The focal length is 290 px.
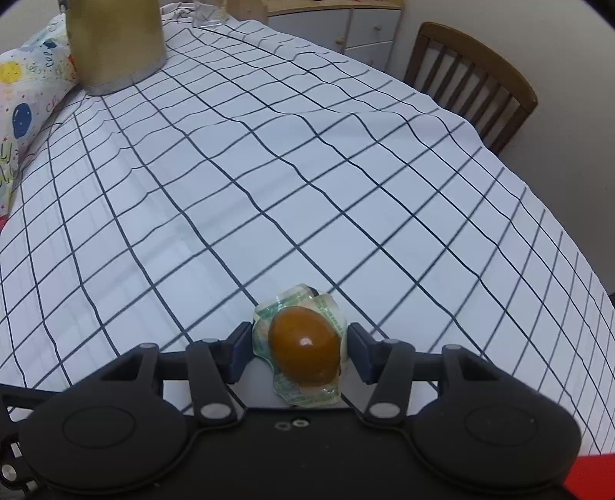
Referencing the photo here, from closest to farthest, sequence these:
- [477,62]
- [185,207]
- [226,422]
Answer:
[226,422] < [185,207] < [477,62]

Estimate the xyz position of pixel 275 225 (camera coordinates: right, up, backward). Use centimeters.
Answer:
(-1.9, 2.6, -20.0)

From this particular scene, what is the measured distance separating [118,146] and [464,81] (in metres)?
0.94

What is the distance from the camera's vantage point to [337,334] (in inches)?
4.92

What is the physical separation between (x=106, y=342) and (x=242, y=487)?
0.16m

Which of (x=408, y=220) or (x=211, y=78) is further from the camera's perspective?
(x=211, y=78)

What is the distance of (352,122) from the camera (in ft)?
0.83

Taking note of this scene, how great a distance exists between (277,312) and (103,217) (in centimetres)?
17.0

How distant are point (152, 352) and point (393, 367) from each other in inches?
2.99

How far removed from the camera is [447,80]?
2.321ft

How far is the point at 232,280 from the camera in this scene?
17.9 cm

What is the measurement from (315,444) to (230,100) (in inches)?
12.22

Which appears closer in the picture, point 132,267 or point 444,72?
point 132,267

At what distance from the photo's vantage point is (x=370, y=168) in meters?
0.24

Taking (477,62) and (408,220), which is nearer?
(408,220)

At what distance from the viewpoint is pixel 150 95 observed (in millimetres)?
266

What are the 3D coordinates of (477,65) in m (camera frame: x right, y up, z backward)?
(0.526, 0.591, -0.582)

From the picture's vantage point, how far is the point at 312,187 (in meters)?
0.22

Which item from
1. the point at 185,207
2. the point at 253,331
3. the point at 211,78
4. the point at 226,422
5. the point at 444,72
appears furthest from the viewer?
the point at 444,72

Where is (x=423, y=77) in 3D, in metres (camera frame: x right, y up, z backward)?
(0.415, 0.633, -0.765)

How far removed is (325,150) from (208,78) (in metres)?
0.19

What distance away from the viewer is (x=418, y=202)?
22.5cm

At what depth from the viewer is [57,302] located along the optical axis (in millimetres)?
153
